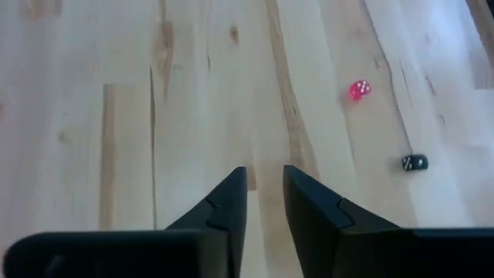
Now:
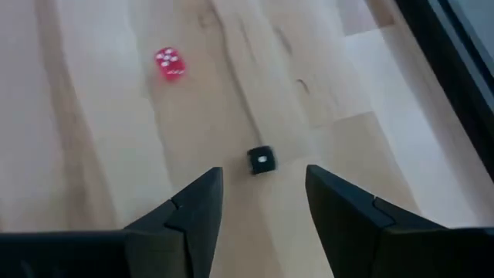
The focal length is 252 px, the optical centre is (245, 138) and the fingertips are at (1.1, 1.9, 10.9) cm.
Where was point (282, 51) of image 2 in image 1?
[429, 93]
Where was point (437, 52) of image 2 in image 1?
out of view
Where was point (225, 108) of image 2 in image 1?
[389, 125]
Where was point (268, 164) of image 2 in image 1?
[425, 165]
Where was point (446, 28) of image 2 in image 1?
out of view
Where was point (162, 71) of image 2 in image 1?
[356, 94]
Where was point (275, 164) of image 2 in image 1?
[428, 165]
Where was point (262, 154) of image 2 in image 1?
[420, 158]
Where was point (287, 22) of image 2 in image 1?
[434, 73]
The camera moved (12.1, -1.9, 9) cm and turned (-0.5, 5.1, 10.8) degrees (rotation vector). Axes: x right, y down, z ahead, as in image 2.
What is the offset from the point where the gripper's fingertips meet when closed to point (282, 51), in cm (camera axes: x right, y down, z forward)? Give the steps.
Match in image 1: (429, 93)
Lens distortion: small
Corrected for the turn = (429, 93) rotated by (0.5, -5.1, -10.8) degrees = (386, 63)
Parallax in x = 386 - 282 = 104 px
Pixels from centre = 386 - 245 = 141 px
Depth = (focal length · move right - pixels from centre · move ahead) / parallax = (252 · 12.1 - 141 · 9) / 104 = (3049.2 - 1269) / 104 = 1780.2 / 104 = 17.1 cm
Right of the camera = (x - centre x) · depth / focal length = (282 - 245) · 17.1 / 252 = 2.5 cm
Down from the camera = (y - centre y) · depth / focal length = (51 - 138) · 17.1 / 252 = -5.9 cm
From the fingertips = (right, down, depth) - fingertips = (2.5, -5.9, 17.1) - (1.1, 1.9, 10.9) = (1.4, -7.8, 6.2) cm
Between the fingers? no
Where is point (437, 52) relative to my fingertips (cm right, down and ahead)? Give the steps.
Match in image 1: out of view, so can't triangulate
Depth by eye ≈ 16.5 cm
Right of the camera = (x - centre x) · depth / focal length = (437 - 245) · 16.5 / 252 = 12.6 cm
Down from the camera = (y - centre y) · depth / focal length = (52 - 138) · 16.5 / 252 = -5.6 cm
From the fingertips = (right, down, depth) - fingertips = (12.6, -5.6, 16.5) - (1.1, 1.9, 10.9) = (11.5, -7.5, 5.6) cm
Between the fingers? no
